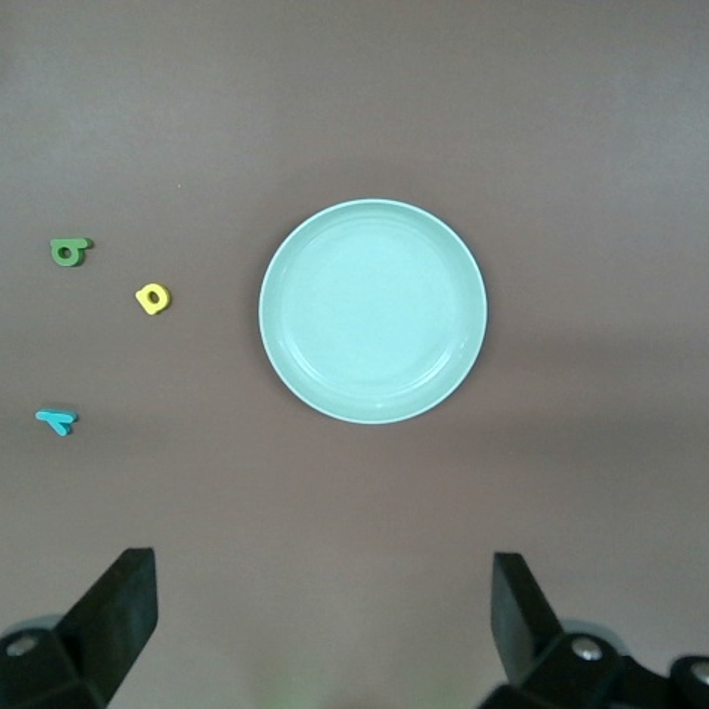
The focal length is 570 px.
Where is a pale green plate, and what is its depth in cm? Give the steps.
Location: (374, 309)
Edges: (260, 311), (485, 311)
Span in the image = 485 − 260 = 225 px
Real span ≈ 19.6 cm
Depth = focal length × real span ÷ span in the image = 570 × 19.6 ÷ 225 = 49.7 cm
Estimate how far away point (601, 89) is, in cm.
47.7
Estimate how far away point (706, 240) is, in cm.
50.8
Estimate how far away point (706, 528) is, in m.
0.579
